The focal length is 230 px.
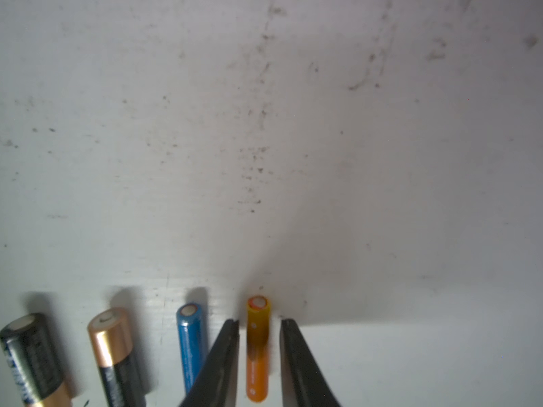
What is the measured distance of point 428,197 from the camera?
0.303 feet

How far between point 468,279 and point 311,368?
0.078 m

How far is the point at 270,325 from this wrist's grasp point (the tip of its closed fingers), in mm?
9

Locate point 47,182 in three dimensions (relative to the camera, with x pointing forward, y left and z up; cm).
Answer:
(8.1, 8.6, 0.8)

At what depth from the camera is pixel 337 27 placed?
78 millimetres

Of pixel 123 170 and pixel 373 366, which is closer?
pixel 123 170

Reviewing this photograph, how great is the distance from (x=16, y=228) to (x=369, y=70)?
14.6 centimetres

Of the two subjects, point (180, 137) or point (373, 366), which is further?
point (373, 366)

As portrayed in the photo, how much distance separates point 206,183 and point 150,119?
0.029m

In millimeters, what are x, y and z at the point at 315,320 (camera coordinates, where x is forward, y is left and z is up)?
(102, -19, -48)

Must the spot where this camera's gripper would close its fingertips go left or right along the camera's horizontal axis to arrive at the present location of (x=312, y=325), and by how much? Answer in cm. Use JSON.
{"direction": "right", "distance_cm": 2.5}

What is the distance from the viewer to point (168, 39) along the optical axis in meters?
0.074

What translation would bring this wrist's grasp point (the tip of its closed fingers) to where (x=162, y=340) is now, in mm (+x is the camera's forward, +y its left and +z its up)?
(5, 43, -8)

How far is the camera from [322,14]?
0.250 ft

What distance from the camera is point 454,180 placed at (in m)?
0.091

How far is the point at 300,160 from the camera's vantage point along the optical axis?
0.086 metres

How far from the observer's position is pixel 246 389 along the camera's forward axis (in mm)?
100

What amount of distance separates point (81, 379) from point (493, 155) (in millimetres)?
197

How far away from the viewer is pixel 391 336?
0.106 meters

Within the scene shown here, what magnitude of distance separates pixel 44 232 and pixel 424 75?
0.503 feet

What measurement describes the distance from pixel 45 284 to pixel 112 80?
85 millimetres

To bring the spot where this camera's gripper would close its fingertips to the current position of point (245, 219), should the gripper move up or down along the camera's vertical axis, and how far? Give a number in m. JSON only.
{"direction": "up", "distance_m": 0.044}

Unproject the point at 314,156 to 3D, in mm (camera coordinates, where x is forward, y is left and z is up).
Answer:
(86, -16, 16)

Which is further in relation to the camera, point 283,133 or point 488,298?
point 488,298

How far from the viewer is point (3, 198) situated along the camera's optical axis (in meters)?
0.081
